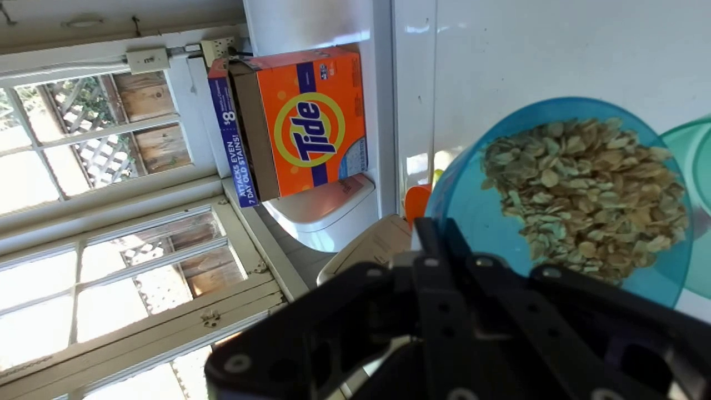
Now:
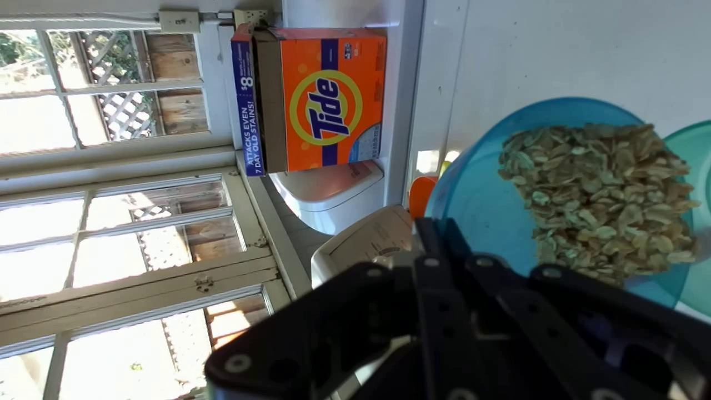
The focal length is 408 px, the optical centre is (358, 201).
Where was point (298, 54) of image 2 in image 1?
[275, 82]
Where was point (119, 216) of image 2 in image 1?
[114, 263]
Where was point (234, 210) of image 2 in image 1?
[229, 239]
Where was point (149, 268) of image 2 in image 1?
[148, 307]
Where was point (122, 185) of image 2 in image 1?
[112, 230]
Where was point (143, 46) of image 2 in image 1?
[111, 87]
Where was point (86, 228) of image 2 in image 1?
[82, 279]
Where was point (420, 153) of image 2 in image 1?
[408, 159]
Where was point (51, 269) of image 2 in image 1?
[53, 325]
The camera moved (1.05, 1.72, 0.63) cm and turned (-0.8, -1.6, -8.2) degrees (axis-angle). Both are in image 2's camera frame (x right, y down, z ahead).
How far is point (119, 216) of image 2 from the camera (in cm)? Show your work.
In image 1: (114, 263)
Lens distortion: small
With the camera's turn undone = (114, 263) rotated by (0.8, 1.6, 8.2) degrees = (124, 222)
Parallax in y = 222 - 216 = 6 px, too small to triangulate
Depth ≈ 126.8 cm
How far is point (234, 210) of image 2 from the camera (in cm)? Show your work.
In image 1: (229, 239)
Lens distortion: small
With the camera's turn undone = (229, 239) rotated by (0.8, 1.6, 8.2) degrees = (238, 215)
Parallax in y = 215 - 210 = 5 px, too small to triangulate
Depth ≈ 125.4 cm
